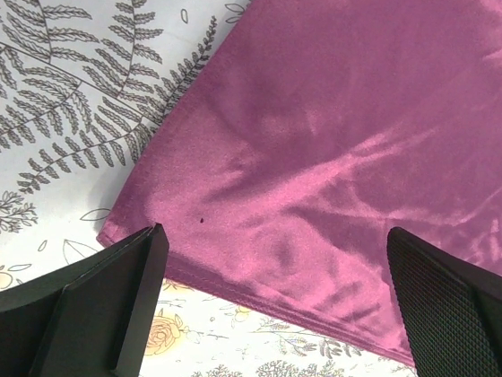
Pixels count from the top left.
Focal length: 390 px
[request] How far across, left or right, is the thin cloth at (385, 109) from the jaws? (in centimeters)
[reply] 5.8 centimeters to the right
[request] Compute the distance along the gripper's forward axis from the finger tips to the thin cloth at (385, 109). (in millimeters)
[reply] 80 millimeters
